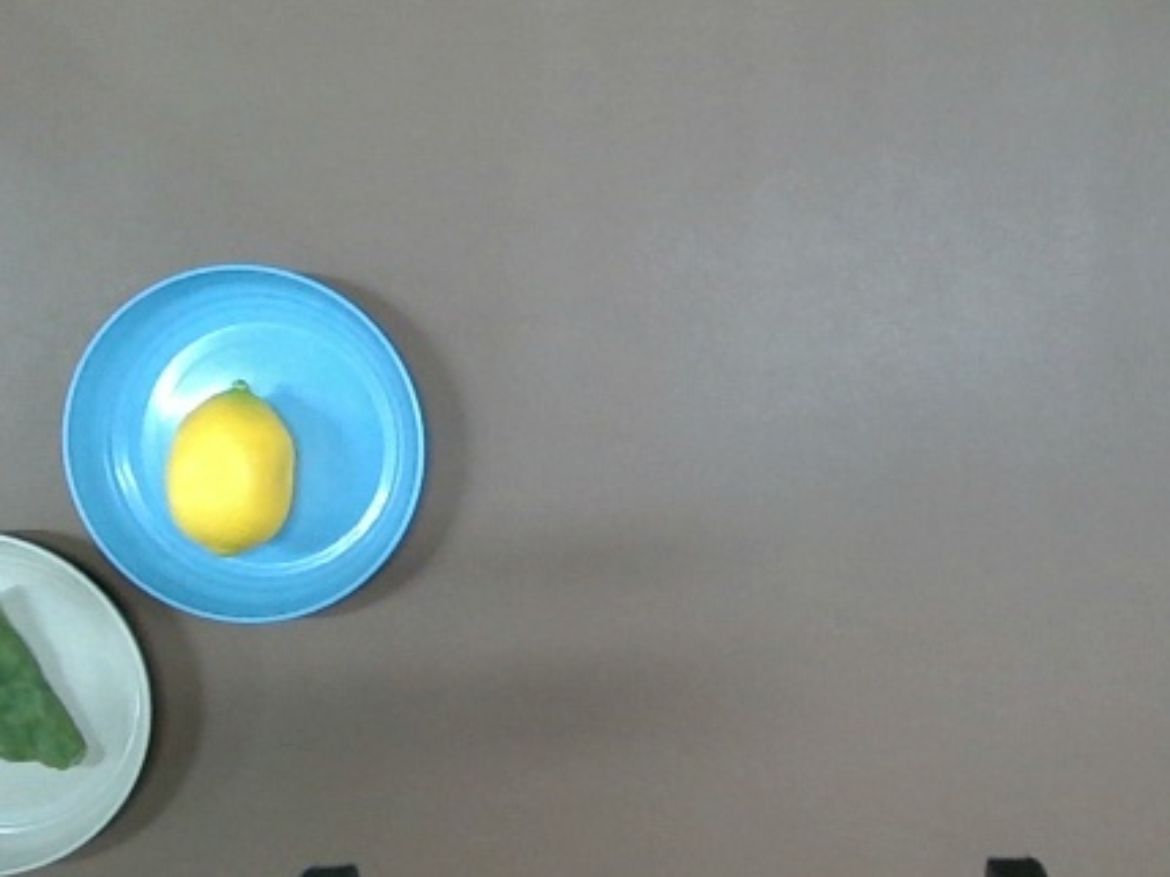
<question>From the image, estimate how long the lemon really is.
(A) 8.7 cm
(B) 15.6 cm</question>
<answer>(A)</answer>
<question>The blue plate width?
(A) 40.6 cm
(B) 19.6 cm</question>
<answer>(B)</answer>
<question>Range to the lemon?
(A) 35.6 cm
(B) 54.5 cm</question>
<answer>(B)</answer>
<question>how far apart the blue plate @ (209, 329) and the lemon @ (233, 457)
(A) 9.4 cm
(B) 6.3 cm</question>
<answer>(A)</answer>
